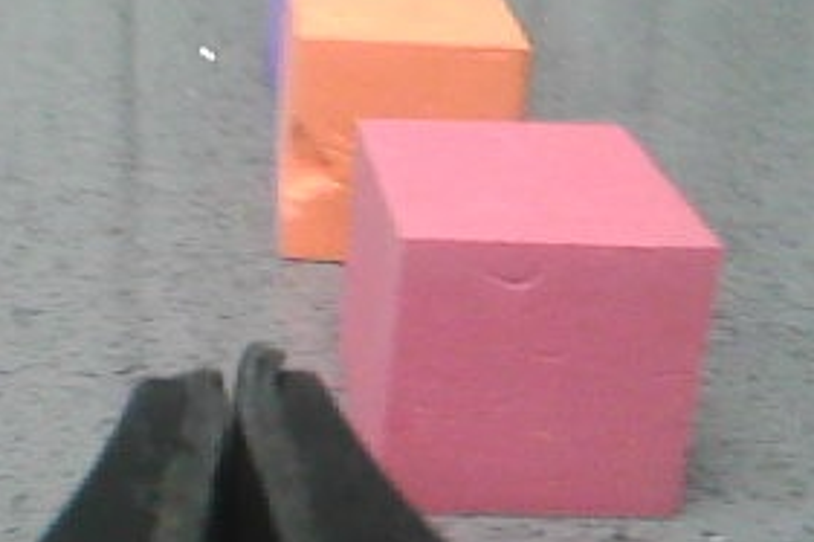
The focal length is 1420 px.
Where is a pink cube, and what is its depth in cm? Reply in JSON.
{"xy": [528, 273], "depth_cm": 25.9}
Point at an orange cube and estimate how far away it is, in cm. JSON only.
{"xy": [392, 50], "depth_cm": 35.4}
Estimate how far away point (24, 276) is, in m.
0.362
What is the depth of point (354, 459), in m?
0.101
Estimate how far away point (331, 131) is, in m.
0.362
